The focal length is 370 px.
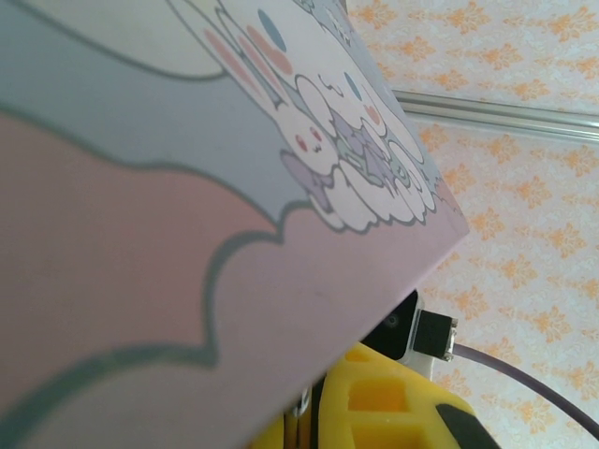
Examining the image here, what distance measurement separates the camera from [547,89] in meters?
0.586

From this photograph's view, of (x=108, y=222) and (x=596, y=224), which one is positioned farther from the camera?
(x=596, y=224)

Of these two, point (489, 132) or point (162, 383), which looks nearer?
point (162, 383)

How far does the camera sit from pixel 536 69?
552 mm

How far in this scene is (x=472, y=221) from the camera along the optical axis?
0.653m

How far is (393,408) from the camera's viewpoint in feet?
0.210

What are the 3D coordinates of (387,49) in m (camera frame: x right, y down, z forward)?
(0.151, -0.290, 0.600)

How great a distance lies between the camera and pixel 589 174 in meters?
0.623

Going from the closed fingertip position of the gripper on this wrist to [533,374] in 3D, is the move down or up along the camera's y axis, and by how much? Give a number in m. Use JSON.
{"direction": "down", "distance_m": 0.205}

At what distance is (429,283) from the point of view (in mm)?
651

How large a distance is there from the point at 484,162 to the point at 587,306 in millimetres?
287

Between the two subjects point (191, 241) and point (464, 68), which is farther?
point (464, 68)

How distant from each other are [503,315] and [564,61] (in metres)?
0.398

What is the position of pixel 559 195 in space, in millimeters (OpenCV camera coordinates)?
(455, -51, 628)

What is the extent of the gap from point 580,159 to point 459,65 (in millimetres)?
272

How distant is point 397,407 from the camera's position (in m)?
0.063

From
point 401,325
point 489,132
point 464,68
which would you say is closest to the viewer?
point 401,325

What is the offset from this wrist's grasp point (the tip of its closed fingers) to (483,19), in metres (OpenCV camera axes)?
(0.252, -0.312, 0.397)

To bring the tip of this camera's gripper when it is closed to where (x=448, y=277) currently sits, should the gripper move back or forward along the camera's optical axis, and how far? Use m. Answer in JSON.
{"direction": "forward", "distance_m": 0.551}

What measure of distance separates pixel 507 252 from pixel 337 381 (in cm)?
66.5

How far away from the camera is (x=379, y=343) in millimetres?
195

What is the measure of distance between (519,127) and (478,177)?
4.39 inches

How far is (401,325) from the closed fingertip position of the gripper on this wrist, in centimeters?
11.6

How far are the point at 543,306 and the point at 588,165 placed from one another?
256 millimetres

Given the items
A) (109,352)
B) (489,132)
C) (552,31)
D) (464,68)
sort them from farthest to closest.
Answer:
(489,132), (464,68), (552,31), (109,352)

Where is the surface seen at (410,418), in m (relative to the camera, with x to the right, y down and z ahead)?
(0.019, 0.031, 0.059)

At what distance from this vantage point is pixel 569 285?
0.597 m
